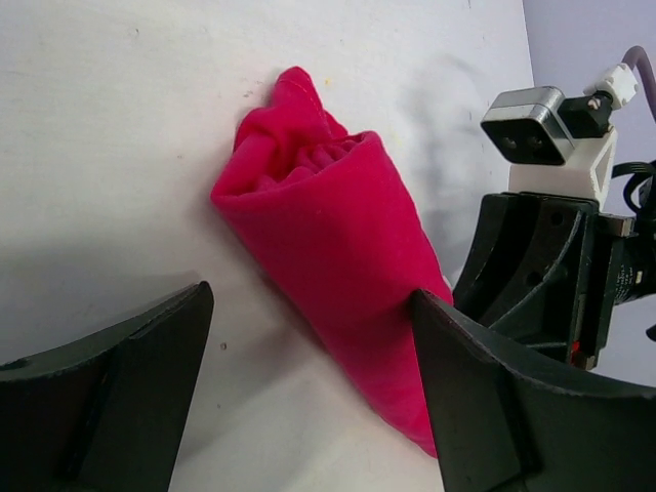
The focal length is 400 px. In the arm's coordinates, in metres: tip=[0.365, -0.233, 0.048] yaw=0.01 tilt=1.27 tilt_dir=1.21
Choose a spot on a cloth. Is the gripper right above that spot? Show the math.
Cloth: at (313, 195)
Going straight down, the gripper lands at: (250, 300)
Error right in the picture ≈ -0.016 m, ignoring height (the point only appears right of the landing spot because of the viewpoint)
Error up in the picture ≈ 0.032 m
Picture right, in the arm's axes = (cos(yaw), sin(yaw)) = (cos(0.01), sin(0.01)) = (1.000, 0.010)
Picture up, in the arm's axes = (-sin(yaw), cos(yaw)) = (-0.010, 1.000)
Move = error right × picture right + error up × picture up = -0.016 × (1.000, 0.010) + 0.032 × (-0.010, 1.000) = (-0.016, 0.032) m
Target = tip + move = (0.365, -0.233) + (-0.016, 0.032) = (0.349, -0.201) m
Length of the move = √((-0.016)² + 0.032²) = 0.036 m
Lined up (within 0.02 m)? 0.036 ≥ 0.02, so no
